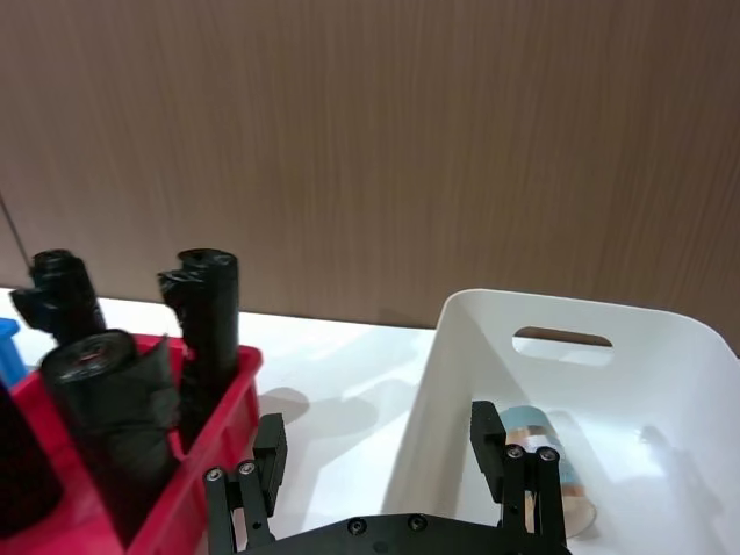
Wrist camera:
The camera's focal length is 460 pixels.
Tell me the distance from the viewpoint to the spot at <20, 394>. 34.8 cm
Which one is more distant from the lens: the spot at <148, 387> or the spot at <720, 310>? the spot at <720, 310>
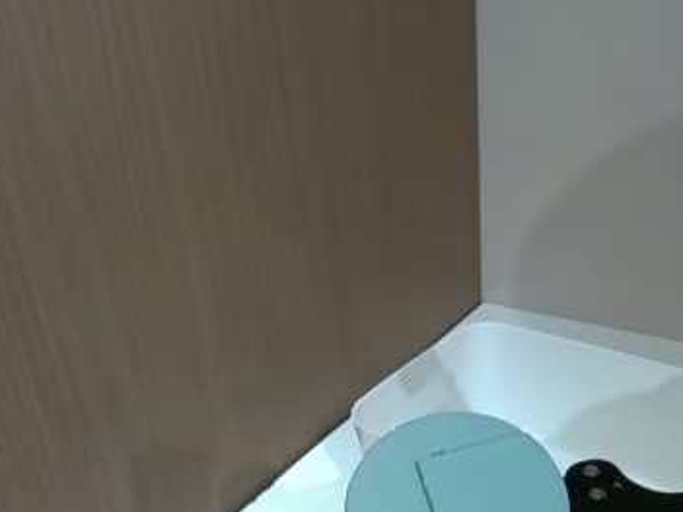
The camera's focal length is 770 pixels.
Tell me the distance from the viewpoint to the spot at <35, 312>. 48.4 cm
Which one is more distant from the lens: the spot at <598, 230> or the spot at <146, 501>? the spot at <598, 230>
